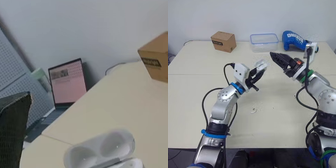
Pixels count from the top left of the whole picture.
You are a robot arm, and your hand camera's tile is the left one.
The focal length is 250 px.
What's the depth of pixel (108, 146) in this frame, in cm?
16.0 cm

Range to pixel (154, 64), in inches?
26.5 in

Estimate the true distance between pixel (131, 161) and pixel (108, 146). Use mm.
17 mm

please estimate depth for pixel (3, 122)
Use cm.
7.5 cm

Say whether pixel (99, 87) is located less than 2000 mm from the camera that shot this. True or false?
true

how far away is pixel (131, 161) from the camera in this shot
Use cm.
15.2 cm

